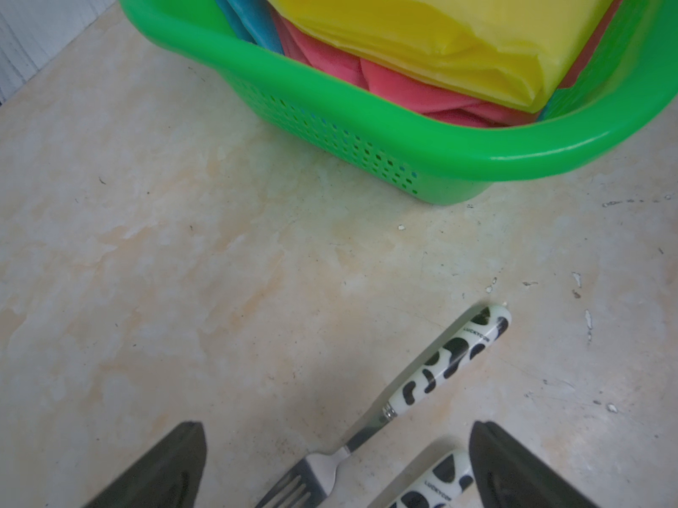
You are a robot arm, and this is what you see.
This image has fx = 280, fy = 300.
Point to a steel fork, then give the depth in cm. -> <446, 360>, 15.5 cm
